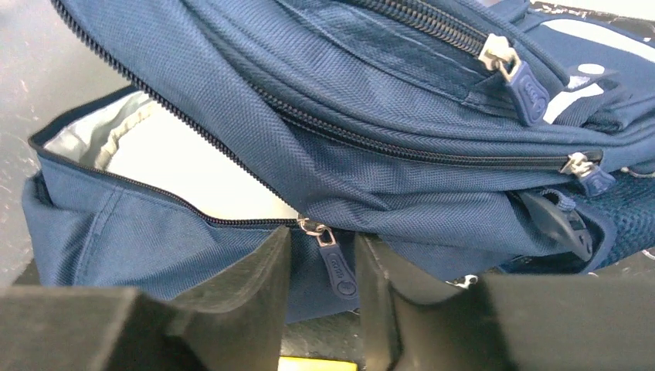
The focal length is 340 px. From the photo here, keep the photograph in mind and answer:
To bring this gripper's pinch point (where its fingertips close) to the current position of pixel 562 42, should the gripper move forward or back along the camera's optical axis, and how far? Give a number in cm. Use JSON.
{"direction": "forward", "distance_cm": 11.3}

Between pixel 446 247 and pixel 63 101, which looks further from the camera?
pixel 63 101

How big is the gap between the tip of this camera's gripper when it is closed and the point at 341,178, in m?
0.041

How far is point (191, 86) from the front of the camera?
98 millimetres

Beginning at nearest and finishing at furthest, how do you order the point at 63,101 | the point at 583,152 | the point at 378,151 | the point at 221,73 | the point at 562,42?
the point at 221,73
the point at 378,151
the point at 583,152
the point at 562,42
the point at 63,101

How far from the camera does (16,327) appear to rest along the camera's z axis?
3.2cm

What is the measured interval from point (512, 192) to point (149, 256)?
16.8 cm

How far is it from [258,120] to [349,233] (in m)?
0.054

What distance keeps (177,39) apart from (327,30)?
47 mm

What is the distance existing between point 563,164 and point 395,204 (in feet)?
0.255

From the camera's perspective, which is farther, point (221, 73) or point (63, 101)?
point (63, 101)

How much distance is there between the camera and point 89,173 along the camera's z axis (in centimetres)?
17.5

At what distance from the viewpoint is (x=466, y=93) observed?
0.130 m

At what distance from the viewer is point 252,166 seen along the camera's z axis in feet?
0.363

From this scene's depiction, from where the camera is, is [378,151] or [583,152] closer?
[378,151]

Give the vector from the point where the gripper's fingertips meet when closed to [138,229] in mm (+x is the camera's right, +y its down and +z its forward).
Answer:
(-85, 2, 13)

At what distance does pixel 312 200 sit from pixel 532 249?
0.107 meters

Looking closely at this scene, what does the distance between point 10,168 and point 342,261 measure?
39.4 cm

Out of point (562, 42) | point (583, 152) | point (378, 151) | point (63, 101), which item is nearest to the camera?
point (378, 151)

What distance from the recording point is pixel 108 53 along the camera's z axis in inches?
3.93

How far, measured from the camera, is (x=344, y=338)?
26.9 centimetres

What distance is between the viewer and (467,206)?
134 millimetres

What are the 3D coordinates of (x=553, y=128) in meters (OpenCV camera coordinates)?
(0.094, -0.025, 0.139)

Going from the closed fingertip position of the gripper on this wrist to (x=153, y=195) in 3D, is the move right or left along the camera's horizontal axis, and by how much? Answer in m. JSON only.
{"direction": "left", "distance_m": 0.078}

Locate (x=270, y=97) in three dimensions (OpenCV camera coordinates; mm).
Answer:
(-18, -29, 106)

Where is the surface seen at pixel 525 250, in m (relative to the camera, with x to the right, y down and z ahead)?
(0.089, 0.028, 0.150)

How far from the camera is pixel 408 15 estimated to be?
0.113 metres
